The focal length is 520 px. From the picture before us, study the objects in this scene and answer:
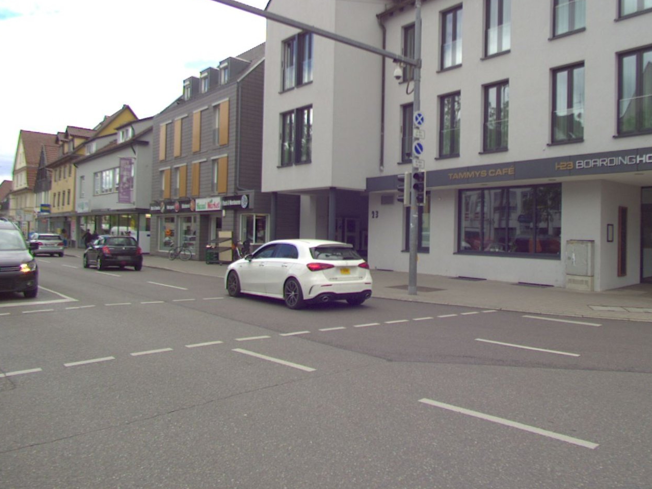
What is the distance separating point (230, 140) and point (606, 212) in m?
18.3

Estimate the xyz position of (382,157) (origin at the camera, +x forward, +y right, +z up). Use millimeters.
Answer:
(21286, 2349, 3537)

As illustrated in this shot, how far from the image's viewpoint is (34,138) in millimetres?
76978

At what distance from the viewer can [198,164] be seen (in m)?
29.5

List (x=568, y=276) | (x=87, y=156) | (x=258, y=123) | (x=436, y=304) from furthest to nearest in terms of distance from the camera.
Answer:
(x=87, y=156)
(x=258, y=123)
(x=568, y=276)
(x=436, y=304)

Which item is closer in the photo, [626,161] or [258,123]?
[626,161]

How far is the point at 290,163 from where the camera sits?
22.7 metres

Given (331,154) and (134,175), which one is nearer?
(331,154)

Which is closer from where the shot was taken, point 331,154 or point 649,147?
point 649,147

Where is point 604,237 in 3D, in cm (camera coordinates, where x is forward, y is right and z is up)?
(1411, 797, 19)

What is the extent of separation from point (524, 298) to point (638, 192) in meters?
5.93

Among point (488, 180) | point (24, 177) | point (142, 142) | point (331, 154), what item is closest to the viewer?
point (488, 180)

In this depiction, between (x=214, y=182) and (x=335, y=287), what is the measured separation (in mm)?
20016

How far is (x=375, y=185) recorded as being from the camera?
2054cm

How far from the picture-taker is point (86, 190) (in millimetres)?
49292

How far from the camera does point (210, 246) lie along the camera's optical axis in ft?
86.7

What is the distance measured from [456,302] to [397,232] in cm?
846

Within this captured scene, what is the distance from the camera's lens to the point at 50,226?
200ft

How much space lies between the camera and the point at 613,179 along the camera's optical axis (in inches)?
528

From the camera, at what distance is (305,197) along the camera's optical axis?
24.6 metres

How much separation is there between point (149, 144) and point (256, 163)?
15.7 metres

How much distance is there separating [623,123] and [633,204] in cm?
288

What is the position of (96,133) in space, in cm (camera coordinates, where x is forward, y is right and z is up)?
(6197, -2621, 1249)
